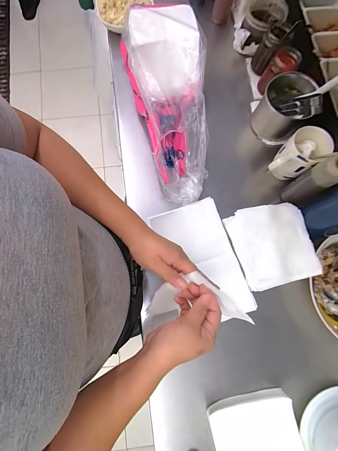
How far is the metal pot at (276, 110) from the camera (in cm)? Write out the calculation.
Edge pixels: (252, 131), (314, 81)
Actual size ≈ 19.1 cm
Size in pixels = √((314 − 252)² + (131 − 81)²) = 80 px
Focal length ≈ 220 px
Depth = focal length × actual size ÷ size in pixels = 220 × 19.1 ÷ 80 = 52.5 cm
